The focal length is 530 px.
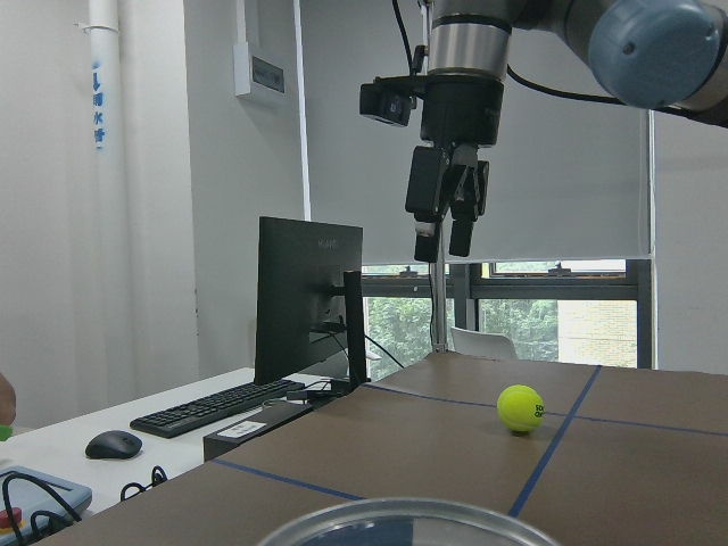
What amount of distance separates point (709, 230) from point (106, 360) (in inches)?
101.70

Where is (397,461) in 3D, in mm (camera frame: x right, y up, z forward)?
(44, -246, 699)

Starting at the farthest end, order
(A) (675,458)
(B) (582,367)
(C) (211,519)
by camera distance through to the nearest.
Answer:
(B) (582,367), (A) (675,458), (C) (211,519)

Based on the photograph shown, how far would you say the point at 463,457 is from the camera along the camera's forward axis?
2.302 ft

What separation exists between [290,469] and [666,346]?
198.5cm

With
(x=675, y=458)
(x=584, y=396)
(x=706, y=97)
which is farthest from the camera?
(x=584, y=396)

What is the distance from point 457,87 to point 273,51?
2.56 meters

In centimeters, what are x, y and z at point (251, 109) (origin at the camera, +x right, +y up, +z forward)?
(-54.9, 81.1, 258.6)

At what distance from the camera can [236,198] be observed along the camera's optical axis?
8.145 ft

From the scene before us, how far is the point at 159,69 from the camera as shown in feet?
7.46

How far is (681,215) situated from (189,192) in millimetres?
2023

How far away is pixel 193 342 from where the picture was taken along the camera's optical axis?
2287 millimetres

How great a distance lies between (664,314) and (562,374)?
51.48 inches

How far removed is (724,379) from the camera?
104.9cm

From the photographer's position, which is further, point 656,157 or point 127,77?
point 127,77

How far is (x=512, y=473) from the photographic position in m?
0.65

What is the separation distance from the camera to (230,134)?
2458mm

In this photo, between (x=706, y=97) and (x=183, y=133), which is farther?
(x=183, y=133)

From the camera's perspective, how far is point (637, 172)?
2.24m

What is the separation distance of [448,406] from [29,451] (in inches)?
32.80

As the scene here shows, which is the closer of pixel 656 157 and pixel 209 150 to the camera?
pixel 656 157

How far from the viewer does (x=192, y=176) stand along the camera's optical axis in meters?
2.25

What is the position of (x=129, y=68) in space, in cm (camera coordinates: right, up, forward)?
(-104.6, 91.9, 234.6)
